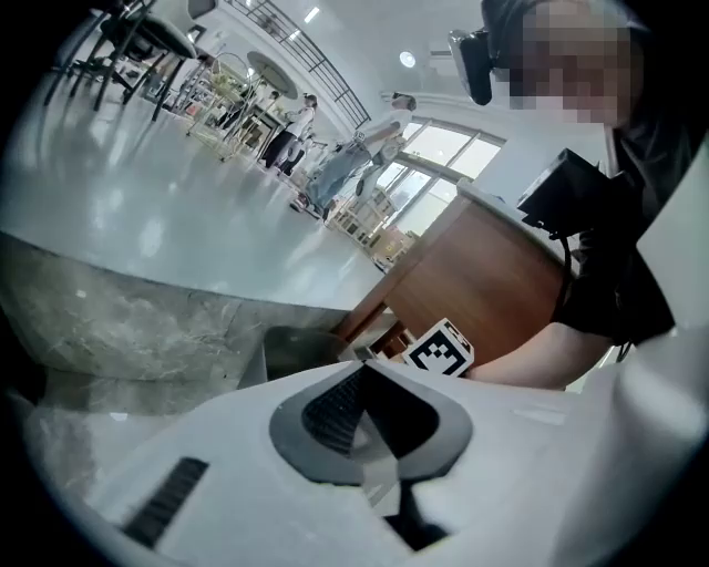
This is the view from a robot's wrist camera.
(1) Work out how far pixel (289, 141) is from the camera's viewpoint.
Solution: 2296 mm
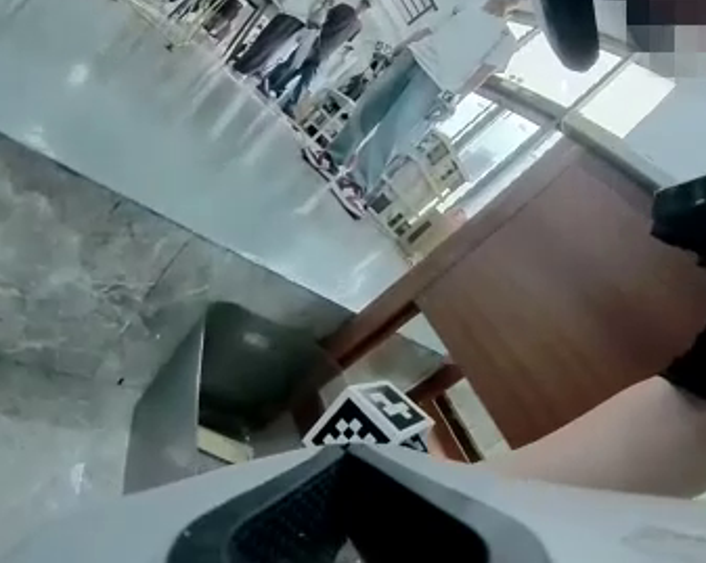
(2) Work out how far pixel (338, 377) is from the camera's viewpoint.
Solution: 526 mm
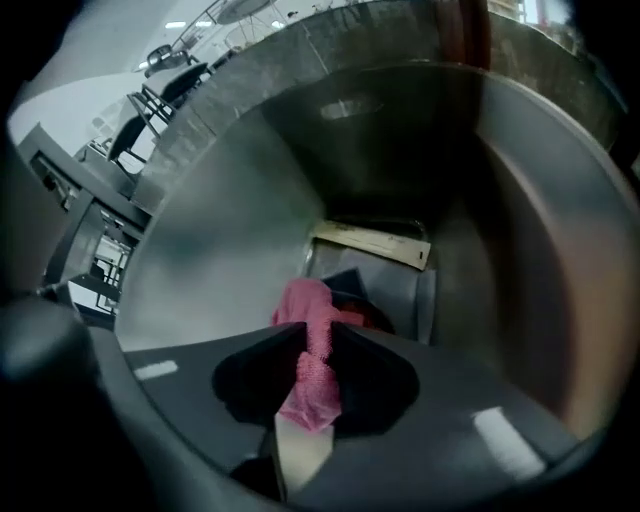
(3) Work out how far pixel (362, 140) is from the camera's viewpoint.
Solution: 177 mm
